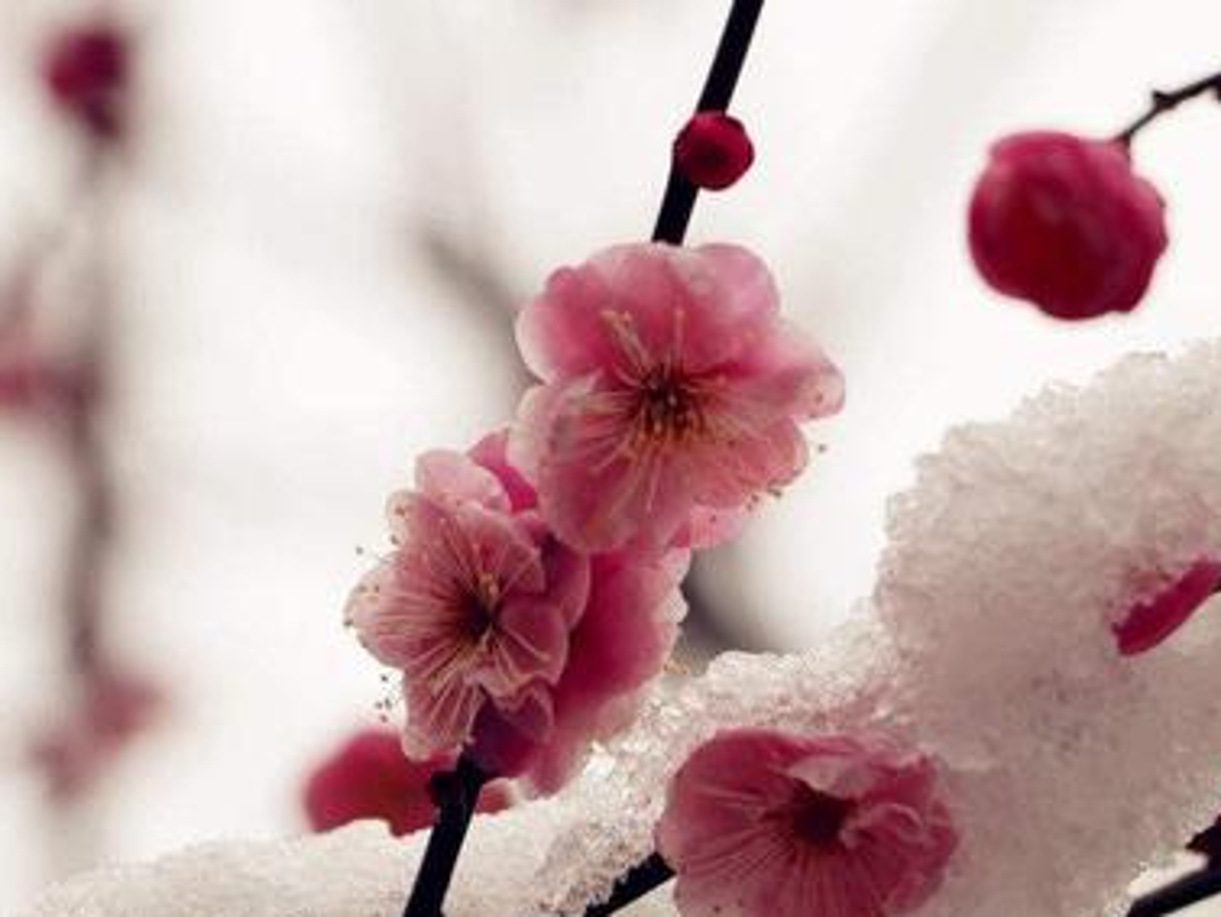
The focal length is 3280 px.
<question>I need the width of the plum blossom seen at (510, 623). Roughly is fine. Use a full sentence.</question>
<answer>The plum blossom seen at (510, 623) is approximately 24 mm in width.</answer>
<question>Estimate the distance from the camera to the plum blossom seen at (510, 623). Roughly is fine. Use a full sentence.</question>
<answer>The estimated depth of the plum blossom seen at (510, 623) from the camera is 241 mm.</answer>
